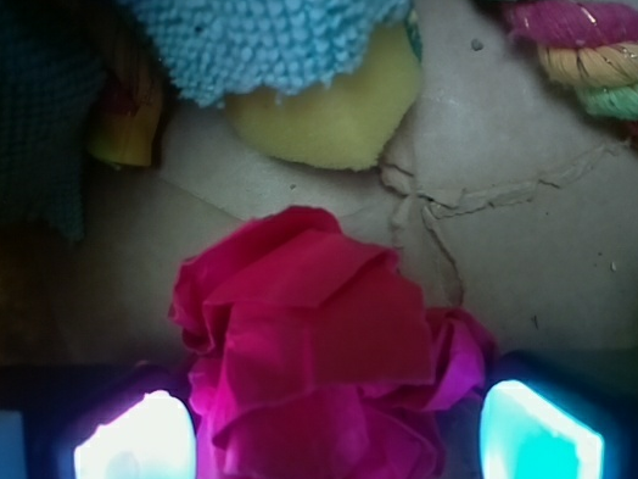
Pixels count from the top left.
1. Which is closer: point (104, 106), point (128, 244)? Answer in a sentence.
Comparing how far point (104, 106) and point (128, 244) are from the camera, the nearer is point (104, 106).
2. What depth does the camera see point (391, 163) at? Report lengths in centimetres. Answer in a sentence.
Point (391, 163) appears at a camera distance of 8.6 cm.
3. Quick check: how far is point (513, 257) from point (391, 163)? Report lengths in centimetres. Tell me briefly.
Straight-line distance, point (513, 257) to point (391, 163): 3.4 cm.
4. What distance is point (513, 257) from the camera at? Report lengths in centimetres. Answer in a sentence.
Point (513, 257) sits 8.6 cm from the camera.
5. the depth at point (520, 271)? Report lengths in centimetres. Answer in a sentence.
From the viewpoint of this photo, point (520, 271) is 8.6 cm away.
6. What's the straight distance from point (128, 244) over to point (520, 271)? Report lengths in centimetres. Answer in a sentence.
As the crow flies, point (128, 244) to point (520, 271) is 9.1 cm.
